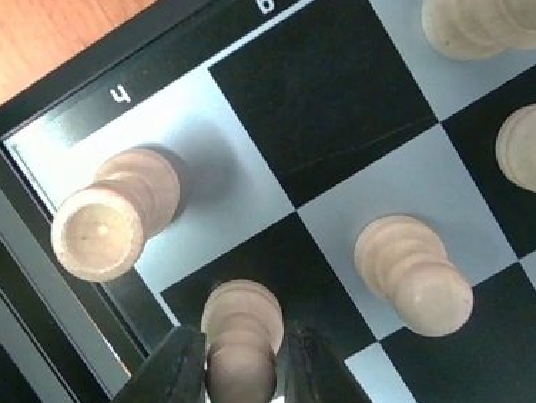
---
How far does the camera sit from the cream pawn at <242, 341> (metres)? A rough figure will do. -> Roughly 0.10 m from the viewpoint.
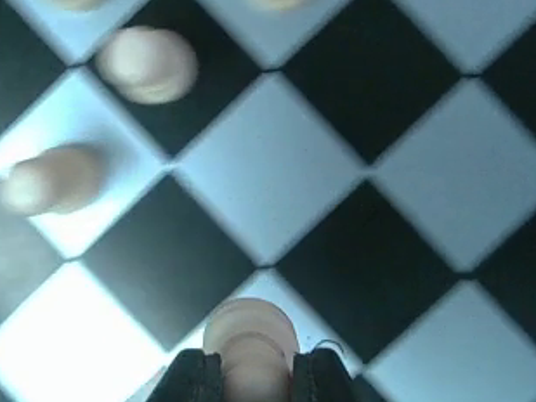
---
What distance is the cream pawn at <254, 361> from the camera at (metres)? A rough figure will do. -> Roughly 0.10 m.
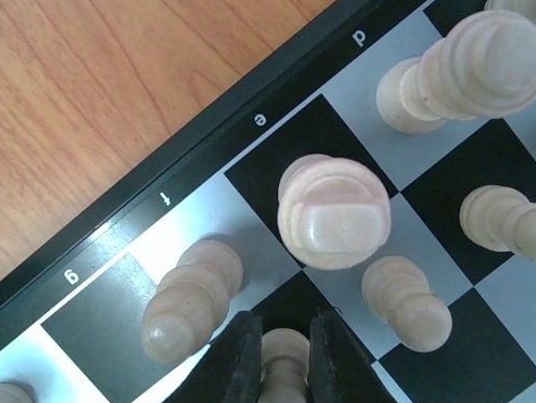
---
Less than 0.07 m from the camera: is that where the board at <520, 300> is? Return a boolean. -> false
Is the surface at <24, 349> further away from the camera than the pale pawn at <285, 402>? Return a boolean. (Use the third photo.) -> true
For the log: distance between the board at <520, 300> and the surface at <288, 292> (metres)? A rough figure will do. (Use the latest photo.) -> Around 0.06 m.
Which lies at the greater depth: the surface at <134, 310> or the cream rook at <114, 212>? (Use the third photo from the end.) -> The surface at <134, 310>, I'd say.
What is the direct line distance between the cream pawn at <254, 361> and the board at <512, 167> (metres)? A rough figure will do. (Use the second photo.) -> Approximately 0.09 m.
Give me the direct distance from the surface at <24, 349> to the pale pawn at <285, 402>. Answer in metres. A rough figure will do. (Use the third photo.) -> I get 0.08 m.
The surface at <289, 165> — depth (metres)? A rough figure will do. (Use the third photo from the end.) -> Approximately 0.11 m.
